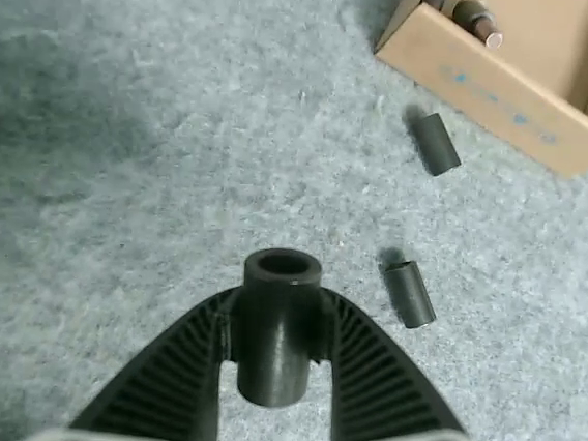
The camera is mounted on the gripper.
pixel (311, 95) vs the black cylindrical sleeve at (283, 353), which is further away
Pixel (311, 95).
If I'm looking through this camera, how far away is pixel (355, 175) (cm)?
26.8 cm.
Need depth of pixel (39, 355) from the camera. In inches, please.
8.3 in.
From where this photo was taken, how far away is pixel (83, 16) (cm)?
23.8 cm.
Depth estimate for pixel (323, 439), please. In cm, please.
23.9 cm.
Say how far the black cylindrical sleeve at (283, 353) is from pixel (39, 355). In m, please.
0.146 m.
